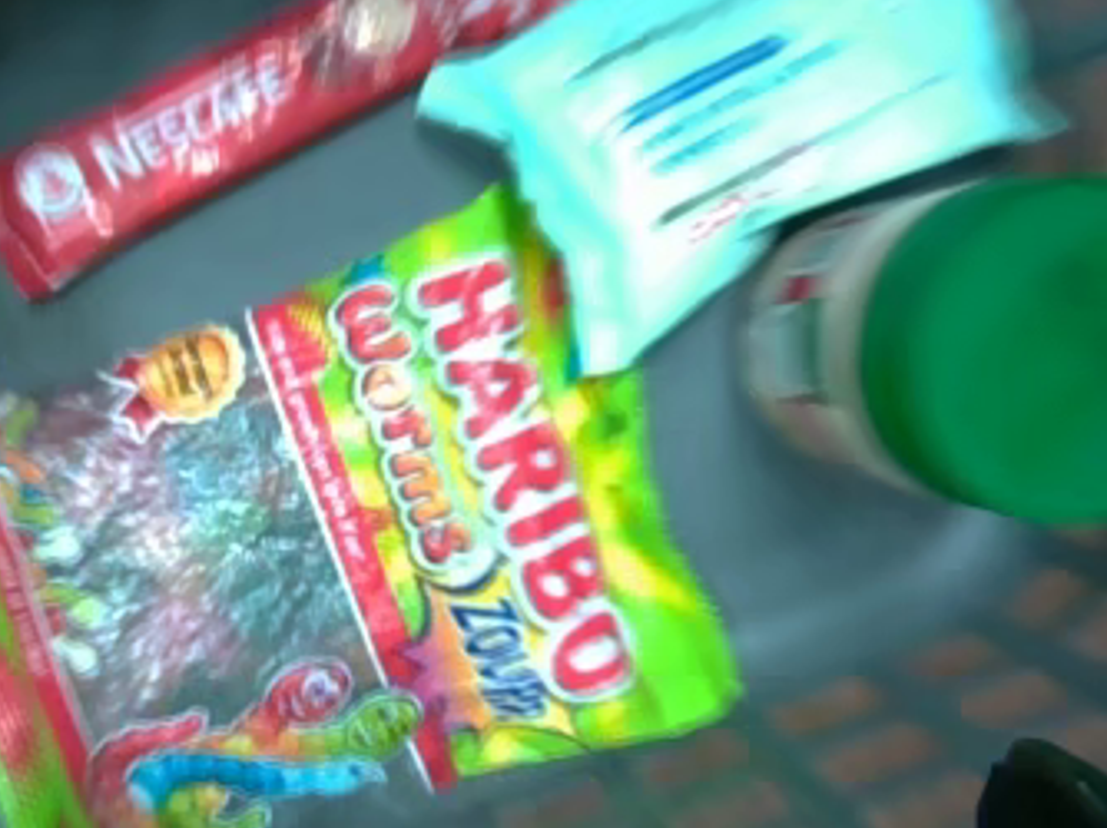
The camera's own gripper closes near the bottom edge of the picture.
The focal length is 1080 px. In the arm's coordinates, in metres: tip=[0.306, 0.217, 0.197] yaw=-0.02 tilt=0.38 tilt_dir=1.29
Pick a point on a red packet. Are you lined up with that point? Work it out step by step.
Red packet: at (74, 193)
Going straight down, the gripper lands at: (361, 501)
Offset right in the picture ~ -0.068 m
Offset up in the picture ~ 0.074 m
Picture right, in the arm's axes = (cos(yaw), sin(yaw)) = (cos(-0.02), sin(-0.02)) = (1.000, -0.020)
Picture up, in the arm's axes = (-sin(yaw), cos(yaw)) = (0.020, 1.000)
Move = offset right * picture right + offset up * picture up = -0.068 * (1.000, -0.020) + 0.074 * (0.020, 1.000) = (-0.067, 0.075) m
Goal = tip + move = (0.306, 0.217) + (-0.067, 0.075) = (0.239, 0.292) m
Length of the move = sqrt((-0.067)**2 + 0.075**2) = 0.101 m
Lined up (within 0.02 m)? 0.101 >= 0.02, so no
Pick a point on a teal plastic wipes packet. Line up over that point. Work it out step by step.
Teal plastic wipes packet: at (787, 61)
Going straight down, the gripper lands at: (361, 501)
Offset right in the picture ~ 0.096 m
Offset up in the picture ~ 0.104 m
Picture right, in the arm's axes = (cos(yaw), sin(yaw)) = (cos(-0.02), sin(-0.02)) = (1.000, -0.020)
Picture up, in the arm's axes = (-sin(yaw), cos(yaw)) = (0.020, 1.000)
Move = offset right * picture right + offset up * picture up = 0.096 * (1.000, -0.020) + 0.104 * (0.020, 1.000) = (0.098, 0.102) m
Goal = tip + move = (0.306, 0.217) + (0.098, 0.102) = (0.404, 0.319) m
Length of the move = sqrt(0.098**2 + 0.102**2) = 0.141 m
Lined up before moving (within 0.02 m)? 0.141 >= 0.02, so no
